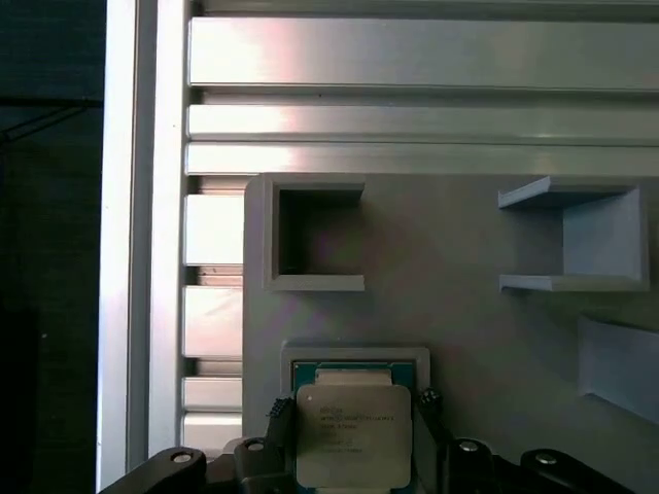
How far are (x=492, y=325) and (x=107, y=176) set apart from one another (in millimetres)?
178

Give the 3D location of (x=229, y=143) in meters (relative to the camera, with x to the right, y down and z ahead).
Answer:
(-0.044, -0.048, 0.180)

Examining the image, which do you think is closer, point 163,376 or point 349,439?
point 349,439

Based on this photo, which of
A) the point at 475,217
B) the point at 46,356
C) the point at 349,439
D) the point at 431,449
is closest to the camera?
the point at 431,449

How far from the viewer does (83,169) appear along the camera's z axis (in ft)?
3.355

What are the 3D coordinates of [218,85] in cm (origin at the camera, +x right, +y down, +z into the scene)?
(-4.9, -7.4, 18.1)

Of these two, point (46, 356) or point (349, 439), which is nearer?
point (349, 439)

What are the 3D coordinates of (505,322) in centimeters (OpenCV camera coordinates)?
(7.4, 2.9, 17.1)

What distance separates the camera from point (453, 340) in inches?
6.72

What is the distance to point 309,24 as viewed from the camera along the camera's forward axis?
181mm

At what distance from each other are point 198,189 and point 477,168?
124 mm

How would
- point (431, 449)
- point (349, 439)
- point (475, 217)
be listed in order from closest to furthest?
point (431, 449)
point (349, 439)
point (475, 217)

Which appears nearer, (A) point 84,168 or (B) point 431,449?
(B) point 431,449

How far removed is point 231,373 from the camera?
17.8cm

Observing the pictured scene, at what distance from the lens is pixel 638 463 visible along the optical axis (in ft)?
0.558

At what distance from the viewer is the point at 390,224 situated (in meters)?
0.172

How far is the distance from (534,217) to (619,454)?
10.6 cm

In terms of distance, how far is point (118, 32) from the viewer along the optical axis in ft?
0.591

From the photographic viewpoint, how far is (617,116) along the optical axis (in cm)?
18.0

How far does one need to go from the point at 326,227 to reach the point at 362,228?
0.015 m

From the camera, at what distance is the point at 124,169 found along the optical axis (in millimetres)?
178

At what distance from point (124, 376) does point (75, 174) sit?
1041 mm

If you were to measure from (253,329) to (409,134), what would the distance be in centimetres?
10.8
